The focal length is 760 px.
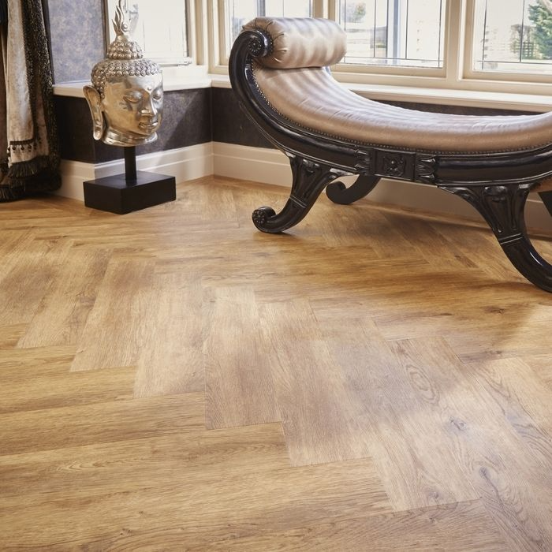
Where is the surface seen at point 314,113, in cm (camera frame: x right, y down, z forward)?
(13, -57, 263)

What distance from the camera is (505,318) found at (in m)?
2.09

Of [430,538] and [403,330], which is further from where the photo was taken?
[403,330]

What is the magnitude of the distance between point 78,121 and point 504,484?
261 cm

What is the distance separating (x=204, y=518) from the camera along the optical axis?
1.25 m

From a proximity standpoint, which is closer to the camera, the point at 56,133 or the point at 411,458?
the point at 411,458

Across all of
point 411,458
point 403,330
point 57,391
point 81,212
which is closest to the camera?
point 411,458

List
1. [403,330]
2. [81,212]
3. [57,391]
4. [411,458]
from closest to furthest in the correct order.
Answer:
[411,458]
[57,391]
[403,330]
[81,212]

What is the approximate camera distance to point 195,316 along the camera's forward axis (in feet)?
6.91

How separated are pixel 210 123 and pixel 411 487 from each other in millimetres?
2926

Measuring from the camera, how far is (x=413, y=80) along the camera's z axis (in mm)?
3396

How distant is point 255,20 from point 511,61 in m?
1.15

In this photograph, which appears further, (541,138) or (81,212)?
(81,212)

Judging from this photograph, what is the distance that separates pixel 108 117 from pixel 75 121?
0.37 m

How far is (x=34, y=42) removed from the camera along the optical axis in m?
3.17

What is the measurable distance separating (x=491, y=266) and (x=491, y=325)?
1.77ft

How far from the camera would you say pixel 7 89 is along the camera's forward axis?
3.19m

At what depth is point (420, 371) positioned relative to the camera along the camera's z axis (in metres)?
1.78

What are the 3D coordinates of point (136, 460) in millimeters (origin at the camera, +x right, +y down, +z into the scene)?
(-261, 346, 1418)

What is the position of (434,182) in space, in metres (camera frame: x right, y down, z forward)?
(0.50, -0.30, 2.41)

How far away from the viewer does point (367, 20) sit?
3562 mm

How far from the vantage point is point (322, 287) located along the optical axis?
7.66 feet

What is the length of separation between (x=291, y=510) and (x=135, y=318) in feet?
3.17
